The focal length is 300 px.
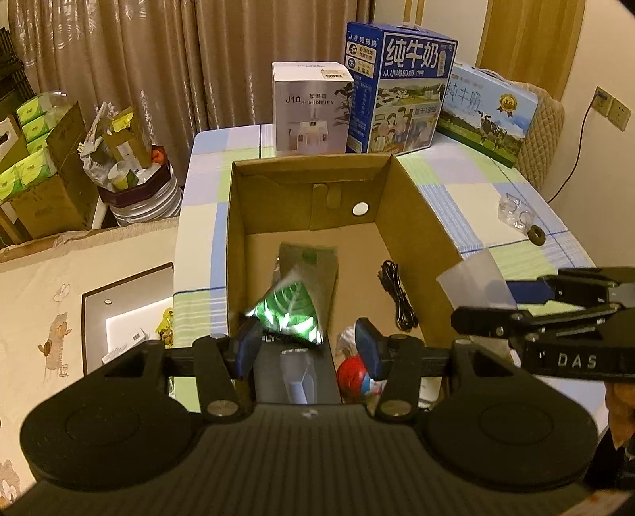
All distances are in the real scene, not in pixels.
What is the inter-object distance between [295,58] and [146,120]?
2.782ft

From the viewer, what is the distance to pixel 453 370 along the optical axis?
0.258 feet

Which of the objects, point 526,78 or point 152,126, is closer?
point 526,78

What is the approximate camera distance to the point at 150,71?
3.650 feet

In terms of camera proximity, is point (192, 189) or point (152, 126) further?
point (152, 126)

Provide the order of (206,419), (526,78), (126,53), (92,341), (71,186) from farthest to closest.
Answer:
1. (126,53)
2. (71,186)
3. (526,78)
4. (92,341)
5. (206,419)

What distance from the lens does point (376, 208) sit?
44.3 cm

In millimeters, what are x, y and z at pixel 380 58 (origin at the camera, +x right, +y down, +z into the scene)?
(116, -318, 404)

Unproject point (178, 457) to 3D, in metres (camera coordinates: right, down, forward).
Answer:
(-0.025, 0.039, 0.042)

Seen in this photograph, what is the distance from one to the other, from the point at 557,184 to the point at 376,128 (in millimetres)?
956

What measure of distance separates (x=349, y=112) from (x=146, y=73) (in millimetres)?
1261

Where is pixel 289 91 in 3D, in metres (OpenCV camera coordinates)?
(-0.032, -0.262, 0.437)

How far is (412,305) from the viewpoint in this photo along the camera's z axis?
366 mm

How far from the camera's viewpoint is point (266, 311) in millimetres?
285

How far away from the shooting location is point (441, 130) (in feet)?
2.319

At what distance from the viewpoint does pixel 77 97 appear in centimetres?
102.8

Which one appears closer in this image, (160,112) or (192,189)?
(192,189)

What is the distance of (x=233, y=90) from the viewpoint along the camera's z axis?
131.6cm

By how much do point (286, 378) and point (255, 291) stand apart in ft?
0.467

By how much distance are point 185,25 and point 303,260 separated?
132.6 cm

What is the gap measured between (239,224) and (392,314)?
227mm

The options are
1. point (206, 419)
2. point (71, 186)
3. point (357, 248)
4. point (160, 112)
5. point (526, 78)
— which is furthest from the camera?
point (160, 112)

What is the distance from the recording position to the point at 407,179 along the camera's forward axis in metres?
0.341
